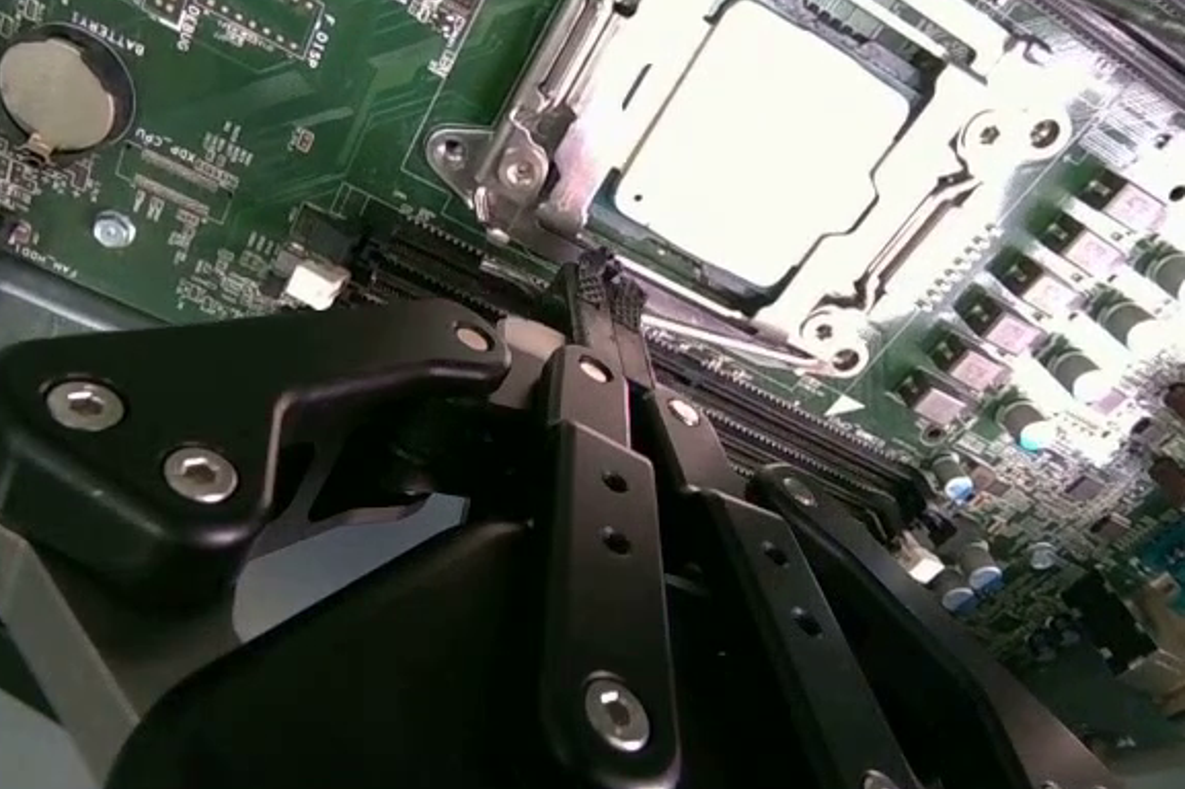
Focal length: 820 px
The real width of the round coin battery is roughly 0.9 in.
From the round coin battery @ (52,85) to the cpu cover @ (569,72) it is 3.6 in.
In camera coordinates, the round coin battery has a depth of 5.5 in.
